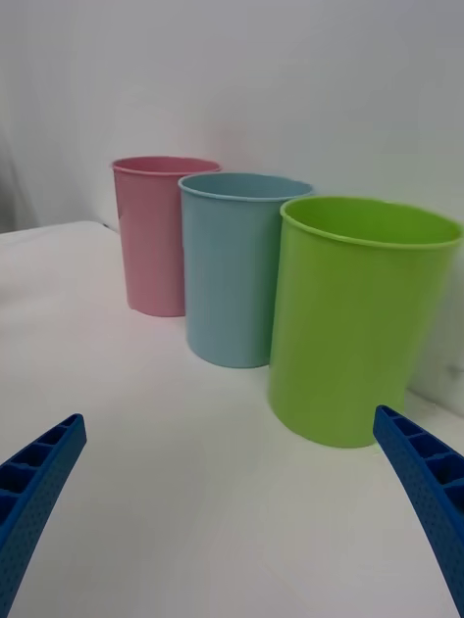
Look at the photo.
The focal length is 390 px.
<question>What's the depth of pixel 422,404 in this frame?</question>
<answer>about 46.4 cm</answer>
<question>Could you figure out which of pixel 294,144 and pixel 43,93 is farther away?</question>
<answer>pixel 43,93</answer>
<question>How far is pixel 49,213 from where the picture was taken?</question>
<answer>about 129.7 cm</answer>
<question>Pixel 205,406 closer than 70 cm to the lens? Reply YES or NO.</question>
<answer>YES</answer>
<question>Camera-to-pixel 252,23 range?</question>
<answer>about 50.4 cm</answer>
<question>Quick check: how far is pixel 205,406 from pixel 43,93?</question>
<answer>about 106.2 cm</answer>
